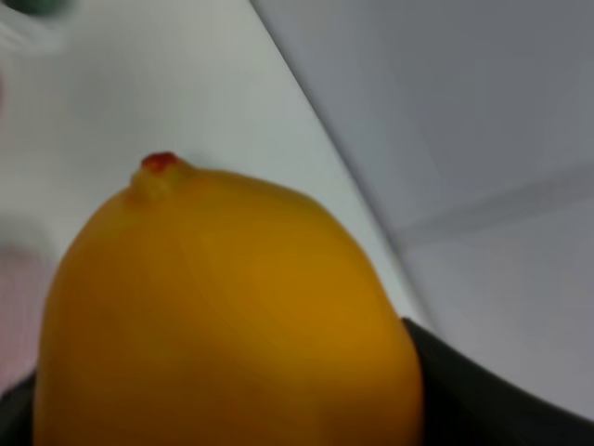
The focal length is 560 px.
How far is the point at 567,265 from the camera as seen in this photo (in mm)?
468

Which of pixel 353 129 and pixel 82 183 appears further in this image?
pixel 353 129

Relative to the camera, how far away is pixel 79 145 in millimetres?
406

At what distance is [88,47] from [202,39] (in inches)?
3.45

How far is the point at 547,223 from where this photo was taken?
1.525ft

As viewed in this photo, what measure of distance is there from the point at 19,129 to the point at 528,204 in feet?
1.292

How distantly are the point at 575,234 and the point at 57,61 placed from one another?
411mm

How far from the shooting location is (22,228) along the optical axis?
0.373m

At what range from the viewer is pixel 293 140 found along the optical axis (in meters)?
0.475

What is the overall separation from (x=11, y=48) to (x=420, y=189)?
1.131 ft

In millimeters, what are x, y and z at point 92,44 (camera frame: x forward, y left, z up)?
(420, 152, 132)

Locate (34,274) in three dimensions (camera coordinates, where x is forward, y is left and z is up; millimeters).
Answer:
(364, 169, -33)

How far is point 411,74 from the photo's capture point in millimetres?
510

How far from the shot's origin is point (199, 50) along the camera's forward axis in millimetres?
453

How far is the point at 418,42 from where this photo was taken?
0.483 meters

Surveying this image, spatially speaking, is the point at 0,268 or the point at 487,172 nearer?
the point at 0,268
